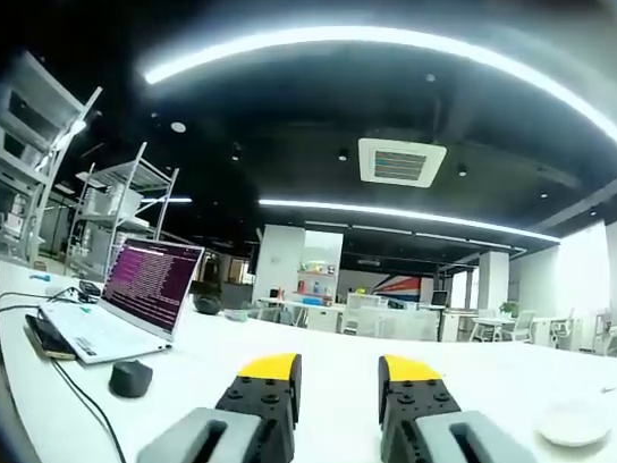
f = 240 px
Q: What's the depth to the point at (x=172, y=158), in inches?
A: 133.2 inches, roughly.
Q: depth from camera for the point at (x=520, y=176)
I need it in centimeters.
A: Somewhere near 217.0 centimeters.
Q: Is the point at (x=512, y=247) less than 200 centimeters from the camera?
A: no
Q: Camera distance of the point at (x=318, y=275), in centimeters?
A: It's roughly 416.3 centimeters from the lens.
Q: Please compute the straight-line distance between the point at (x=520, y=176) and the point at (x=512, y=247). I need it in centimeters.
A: 341.3 centimeters
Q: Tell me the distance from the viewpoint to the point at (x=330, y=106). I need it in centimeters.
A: About 212.8 centimeters.
